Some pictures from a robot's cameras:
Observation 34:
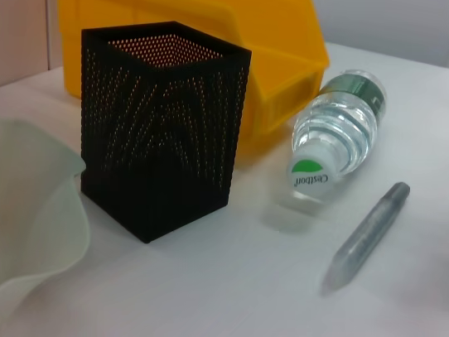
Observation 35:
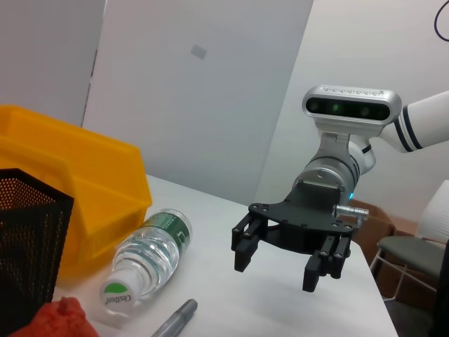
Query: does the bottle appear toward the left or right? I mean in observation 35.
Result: left
